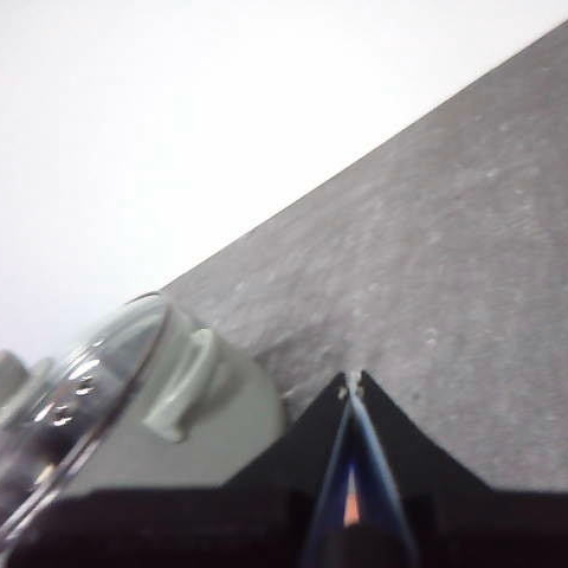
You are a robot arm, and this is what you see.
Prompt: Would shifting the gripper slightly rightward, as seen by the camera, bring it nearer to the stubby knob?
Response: No.

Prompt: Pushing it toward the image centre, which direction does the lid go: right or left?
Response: Right.

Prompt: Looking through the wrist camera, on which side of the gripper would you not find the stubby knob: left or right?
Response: Right.

